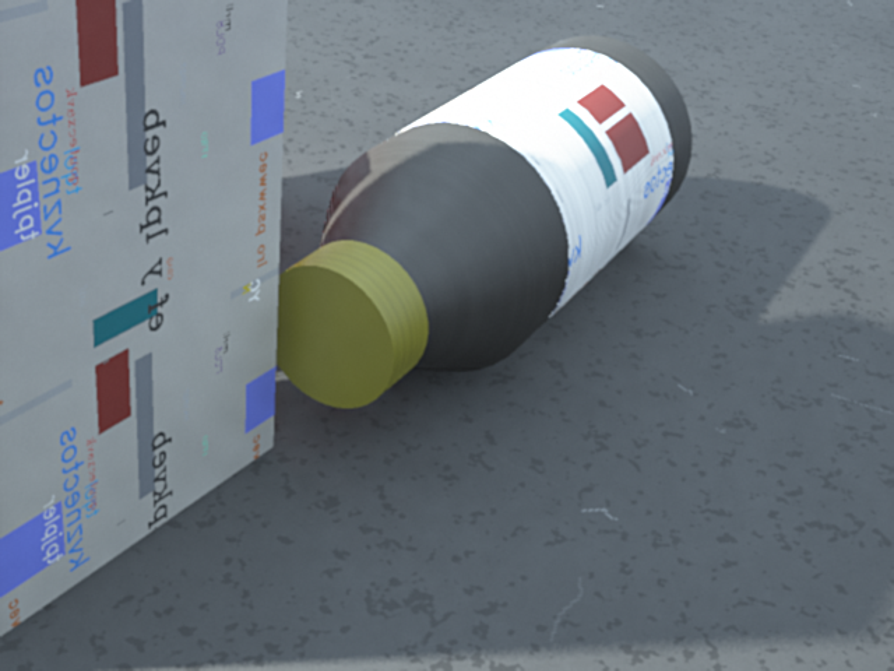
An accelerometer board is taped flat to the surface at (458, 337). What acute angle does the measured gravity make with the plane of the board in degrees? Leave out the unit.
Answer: 14
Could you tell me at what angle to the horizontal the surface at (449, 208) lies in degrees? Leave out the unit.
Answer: 36
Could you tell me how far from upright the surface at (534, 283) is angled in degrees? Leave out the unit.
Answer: 7
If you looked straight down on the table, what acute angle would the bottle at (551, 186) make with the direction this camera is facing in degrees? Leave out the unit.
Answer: 25
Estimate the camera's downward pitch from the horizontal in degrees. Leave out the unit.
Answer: 31
